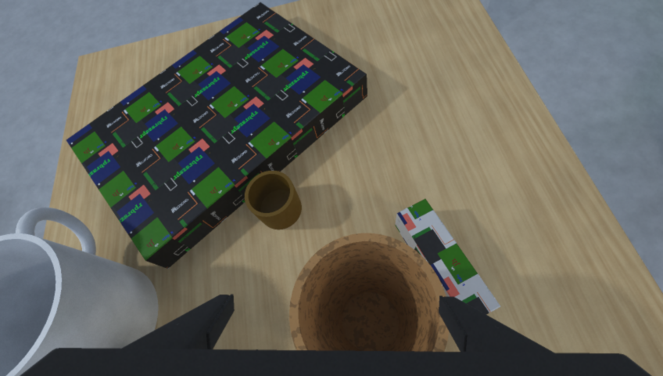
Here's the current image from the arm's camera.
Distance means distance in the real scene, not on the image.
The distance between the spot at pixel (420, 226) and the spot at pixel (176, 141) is 238 mm.
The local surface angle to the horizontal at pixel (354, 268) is 83 degrees.
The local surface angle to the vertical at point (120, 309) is 1 degree.
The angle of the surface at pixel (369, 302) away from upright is 90 degrees.
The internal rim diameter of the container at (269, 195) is 36 mm.
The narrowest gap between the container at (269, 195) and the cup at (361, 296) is 74 mm.
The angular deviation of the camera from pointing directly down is 26 degrees.
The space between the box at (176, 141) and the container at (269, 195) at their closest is 10 mm.
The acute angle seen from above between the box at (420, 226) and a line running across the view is 64 degrees.
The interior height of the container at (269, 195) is 31 mm.
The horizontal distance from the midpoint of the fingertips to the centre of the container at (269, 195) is 120 mm.
